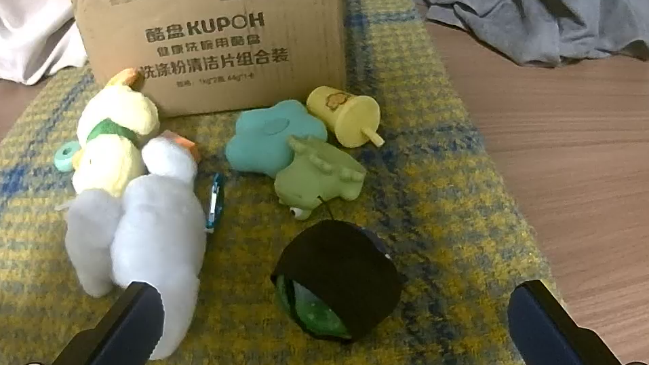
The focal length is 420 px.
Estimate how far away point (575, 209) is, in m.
0.268
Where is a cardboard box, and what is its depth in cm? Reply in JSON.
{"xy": [232, 17], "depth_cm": 31.8}
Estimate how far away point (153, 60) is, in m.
0.337
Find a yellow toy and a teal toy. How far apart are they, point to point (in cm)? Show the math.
Yellow toy: pixel (352, 116), depth ≈ 31.5 cm
Teal toy: pixel (258, 146), depth ≈ 30.1 cm
Gap across the image ≈ 7.3 cm
Depth gap = 31.5 - 30.1 = 1.4 cm
Distance = sqrt(gap across the image^2 + depth gap^2) = sqrt(7.3^2 + 1.4^2) = 7.4 cm
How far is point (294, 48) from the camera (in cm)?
34.0
